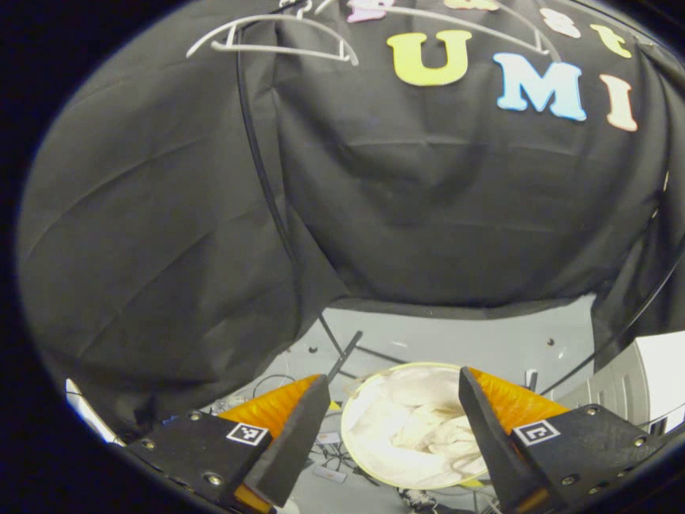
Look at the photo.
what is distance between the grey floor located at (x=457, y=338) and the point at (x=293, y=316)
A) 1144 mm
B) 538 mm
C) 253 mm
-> B)
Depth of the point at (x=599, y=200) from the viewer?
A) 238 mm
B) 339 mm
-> B)
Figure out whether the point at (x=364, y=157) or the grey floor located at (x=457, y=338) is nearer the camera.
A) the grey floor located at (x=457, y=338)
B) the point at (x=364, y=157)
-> B)
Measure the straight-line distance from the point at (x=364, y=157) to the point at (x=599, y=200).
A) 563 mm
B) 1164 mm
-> A)
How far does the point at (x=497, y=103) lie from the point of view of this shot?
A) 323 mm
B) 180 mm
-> A)
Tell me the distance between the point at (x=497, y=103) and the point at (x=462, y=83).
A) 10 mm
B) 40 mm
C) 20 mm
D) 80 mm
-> D)
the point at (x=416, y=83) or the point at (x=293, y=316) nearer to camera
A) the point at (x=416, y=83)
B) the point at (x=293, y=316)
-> A)
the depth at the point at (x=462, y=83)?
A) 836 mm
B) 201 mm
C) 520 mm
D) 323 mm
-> D)
